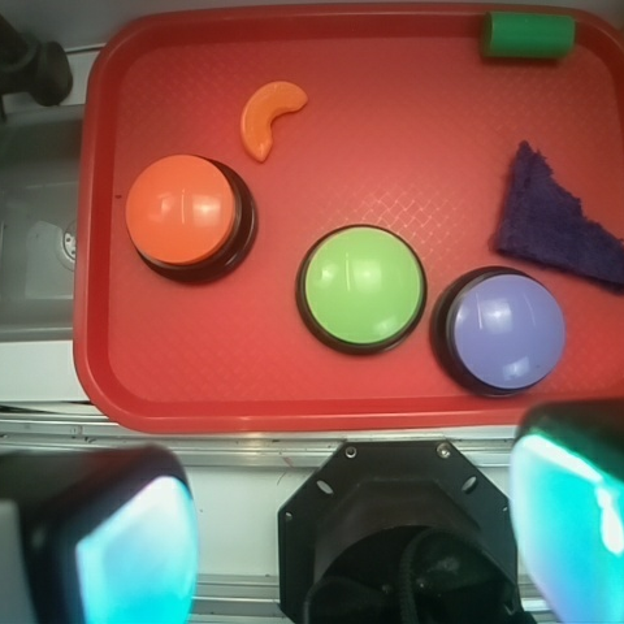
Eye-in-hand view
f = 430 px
Q: In top-left-origin pixel coordinates, is the y of the green button at 362,286 minus the y of the orange hook positive or negative?
A: Positive.
Q: Which side edge of the image, left or right, would the fuzzy purple cloth at 555,221 reach if pushed sideways along the longest route out?
A: Left.
Q: If a tape measure were stretched from the orange hook to the matte green cylinder at 529,34, which way would it unroll in the image, right or left?
A: Right.
Q: Consider two statements: the purple button at 507,330 is to the right of the orange hook, and the purple button at 507,330 is to the left of the orange hook. Which statement fails, the first claim or the second claim?
A: The second claim.
